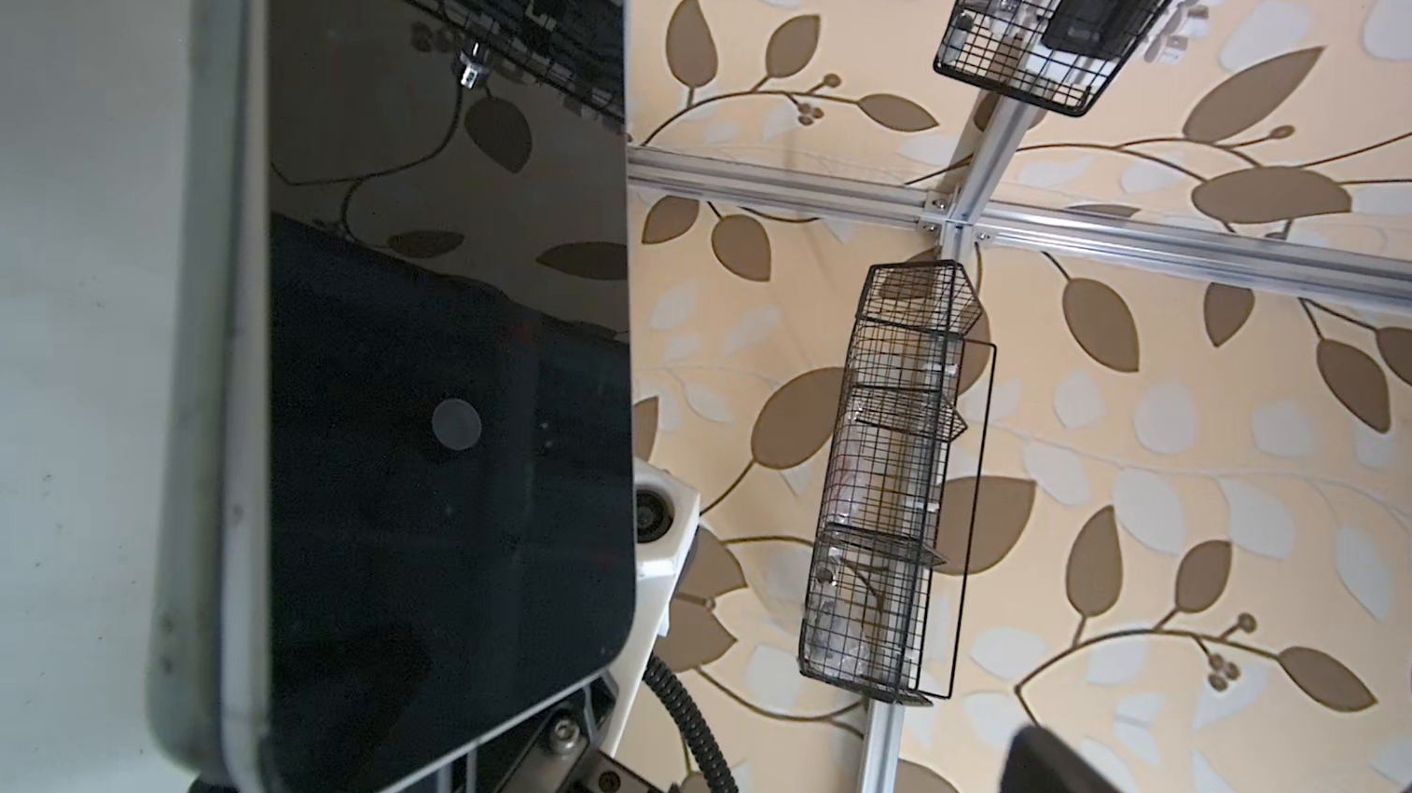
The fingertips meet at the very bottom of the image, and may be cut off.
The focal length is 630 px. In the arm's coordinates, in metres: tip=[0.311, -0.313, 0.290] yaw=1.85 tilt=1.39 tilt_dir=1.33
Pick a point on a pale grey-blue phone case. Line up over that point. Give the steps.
Pale grey-blue phone case: pixel (200, 335)
Going straight down, the gripper lands at: (535, 718)
Gap right in the image ≈ 0.019 m (measured in the arm's xy plane; from this camera angle, the point appears left of the landing spot)
Gap up in the image ≈ 0.058 m
Image right, in the arm's axes = (cos(yaw), sin(yaw)) = (cos(1.85), sin(1.85)) = (-0.276, 0.961)
Image up, in the arm's axes = (-sin(yaw), cos(yaw)) = (-0.961, -0.276)
Move = gap right · image right + gap up · image up = 0.019 · (-0.276, 0.961) + 0.058 · (-0.961, -0.276) = (-0.061, 0.002) m
Goal = tip + move = (0.311, -0.313) + (-0.061, 0.002) = (0.250, -0.311) m
Length of the move = √((-0.061)² + 0.002²) = 0.061 m
Lined up before the move (within 0.02 m)? 0.061 ≥ 0.02, so no
